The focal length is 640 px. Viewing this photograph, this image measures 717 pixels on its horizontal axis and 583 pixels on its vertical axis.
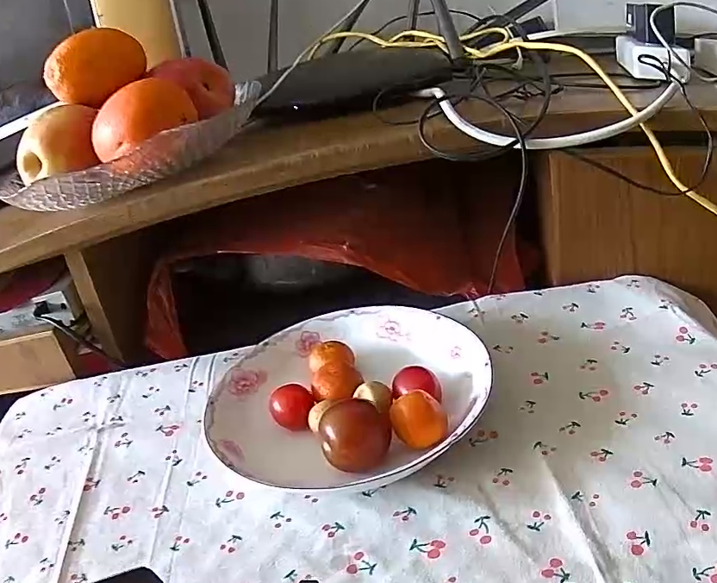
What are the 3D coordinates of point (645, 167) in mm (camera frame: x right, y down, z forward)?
(204, -99, 432)

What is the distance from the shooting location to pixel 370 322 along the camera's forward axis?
456 millimetres

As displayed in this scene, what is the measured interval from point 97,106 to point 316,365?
0.987 feet

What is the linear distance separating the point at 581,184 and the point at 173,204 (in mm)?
303

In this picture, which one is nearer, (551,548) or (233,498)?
(551,548)

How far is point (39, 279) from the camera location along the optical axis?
1.905ft

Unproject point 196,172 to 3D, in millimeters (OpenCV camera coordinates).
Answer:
(-128, -97, 490)

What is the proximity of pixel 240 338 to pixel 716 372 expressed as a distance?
401 millimetres

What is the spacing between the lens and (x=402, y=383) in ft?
1.24

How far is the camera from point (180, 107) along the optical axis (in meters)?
0.47

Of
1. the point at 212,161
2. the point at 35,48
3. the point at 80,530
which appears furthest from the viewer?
the point at 35,48

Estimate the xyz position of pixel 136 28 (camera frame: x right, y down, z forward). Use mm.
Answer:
(-234, -284, 605)

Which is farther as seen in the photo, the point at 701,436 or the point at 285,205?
the point at 285,205

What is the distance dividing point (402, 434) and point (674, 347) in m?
0.20

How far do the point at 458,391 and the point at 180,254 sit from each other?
1.038 feet

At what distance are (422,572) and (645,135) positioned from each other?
0.34 metres

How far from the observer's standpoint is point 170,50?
620mm

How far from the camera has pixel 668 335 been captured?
1.333 feet

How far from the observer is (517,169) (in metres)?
0.68

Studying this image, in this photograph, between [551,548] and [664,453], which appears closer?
[551,548]

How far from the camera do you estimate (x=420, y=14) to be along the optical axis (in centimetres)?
65.9

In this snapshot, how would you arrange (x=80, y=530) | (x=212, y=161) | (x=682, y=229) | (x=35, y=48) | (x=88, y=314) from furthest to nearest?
1. (x=35, y=48)
2. (x=88, y=314)
3. (x=212, y=161)
4. (x=682, y=229)
5. (x=80, y=530)

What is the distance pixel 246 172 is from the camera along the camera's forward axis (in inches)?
18.37
